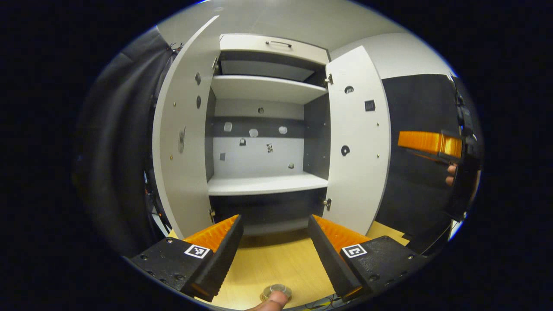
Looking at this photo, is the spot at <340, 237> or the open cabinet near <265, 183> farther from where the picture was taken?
The open cabinet near <265, 183>.

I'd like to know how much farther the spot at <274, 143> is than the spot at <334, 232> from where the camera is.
About 626 mm.

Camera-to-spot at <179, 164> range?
About 209 mm.

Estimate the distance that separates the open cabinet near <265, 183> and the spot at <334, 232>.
About 461 mm.

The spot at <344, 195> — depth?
About 423 mm.

